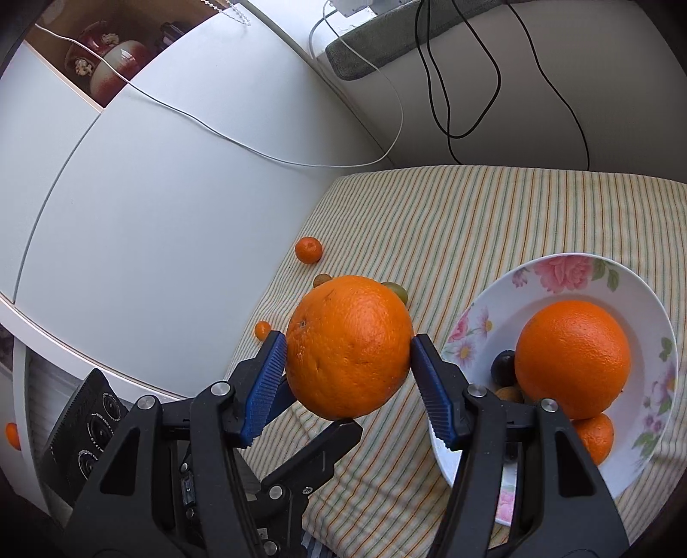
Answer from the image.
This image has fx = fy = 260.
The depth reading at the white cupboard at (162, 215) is 11.6 inches.
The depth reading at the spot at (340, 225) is 14.6 inches.
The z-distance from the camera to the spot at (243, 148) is 13.9 inches.
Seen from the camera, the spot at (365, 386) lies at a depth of 3.8 inches.
